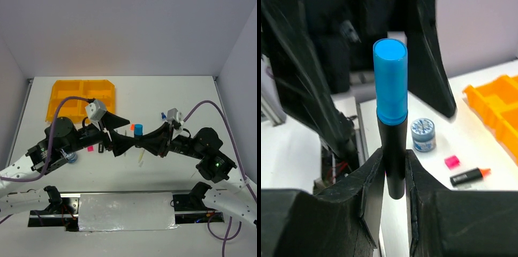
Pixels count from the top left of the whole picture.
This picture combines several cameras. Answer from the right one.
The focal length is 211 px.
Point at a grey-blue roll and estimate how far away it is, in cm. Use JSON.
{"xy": [423, 134], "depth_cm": 54.4}
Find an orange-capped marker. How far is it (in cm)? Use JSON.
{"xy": [469, 175], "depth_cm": 49.6}
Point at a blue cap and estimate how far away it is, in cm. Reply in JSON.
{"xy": [391, 85], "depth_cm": 9.3}
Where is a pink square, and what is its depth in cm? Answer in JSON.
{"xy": [451, 161], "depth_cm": 54.1}
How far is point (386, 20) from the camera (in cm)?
18.1
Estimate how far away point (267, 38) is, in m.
0.137
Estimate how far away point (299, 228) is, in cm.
3.4
